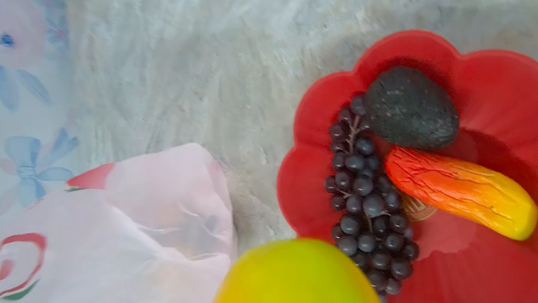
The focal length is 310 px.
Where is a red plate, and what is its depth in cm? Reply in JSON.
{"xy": [477, 293], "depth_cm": 26.3}
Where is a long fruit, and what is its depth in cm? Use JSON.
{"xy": [453, 185], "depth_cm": 24.8}
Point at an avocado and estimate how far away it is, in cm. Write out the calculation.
Pixel: (410, 107)
Opposite edges: (373, 83), (451, 142)
Size in the image = sqrt((451 - 373)**2 + (142 - 83)**2) = 98 px
Actual size ~ 7.8 cm
Depth = focal length * actual size / size in the image = 310 * 7.8 / 98 = 24.7 cm
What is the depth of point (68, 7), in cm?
64.1
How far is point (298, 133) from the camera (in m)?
0.32
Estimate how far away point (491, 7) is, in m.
0.26
